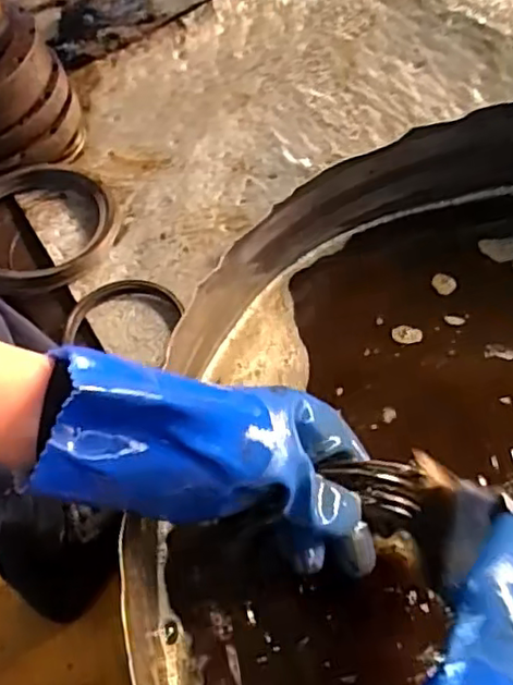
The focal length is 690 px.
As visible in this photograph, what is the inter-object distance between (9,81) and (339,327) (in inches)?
25.25

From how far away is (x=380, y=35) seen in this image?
1.16 meters

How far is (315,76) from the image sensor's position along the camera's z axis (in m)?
1.10

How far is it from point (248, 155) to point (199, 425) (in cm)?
75.0

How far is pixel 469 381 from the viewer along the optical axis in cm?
50.0

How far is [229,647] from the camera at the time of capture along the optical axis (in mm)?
426

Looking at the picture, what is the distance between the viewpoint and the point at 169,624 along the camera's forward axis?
17.09 inches

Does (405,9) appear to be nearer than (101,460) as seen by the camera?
No

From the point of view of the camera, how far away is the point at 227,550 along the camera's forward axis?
452 mm

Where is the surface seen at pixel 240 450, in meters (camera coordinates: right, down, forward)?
(-0.009, 0.056, 0.361)

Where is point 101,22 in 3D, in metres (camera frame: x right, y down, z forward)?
(-0.256, -0.529, 1.144)

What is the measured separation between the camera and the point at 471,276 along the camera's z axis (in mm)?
557

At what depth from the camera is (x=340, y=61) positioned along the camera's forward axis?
1124mm

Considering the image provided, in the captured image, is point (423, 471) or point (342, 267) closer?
point (423, 471)

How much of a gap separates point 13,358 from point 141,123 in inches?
31.09

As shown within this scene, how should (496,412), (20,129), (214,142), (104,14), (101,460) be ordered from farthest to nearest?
(104,14)
(214,142)
(20,129)
(496,412)
(101,460)

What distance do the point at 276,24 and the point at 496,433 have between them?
35.31 inches

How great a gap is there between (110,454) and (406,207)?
13.68 inches

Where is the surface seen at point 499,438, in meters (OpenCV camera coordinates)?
(0.165, 0.065, 0.476)

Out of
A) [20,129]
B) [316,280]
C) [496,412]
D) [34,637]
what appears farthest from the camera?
[20,129]

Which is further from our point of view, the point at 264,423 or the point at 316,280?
the point at 316,280

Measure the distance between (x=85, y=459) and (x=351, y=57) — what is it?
97.4 cm

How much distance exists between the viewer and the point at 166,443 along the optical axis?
1.146 feet
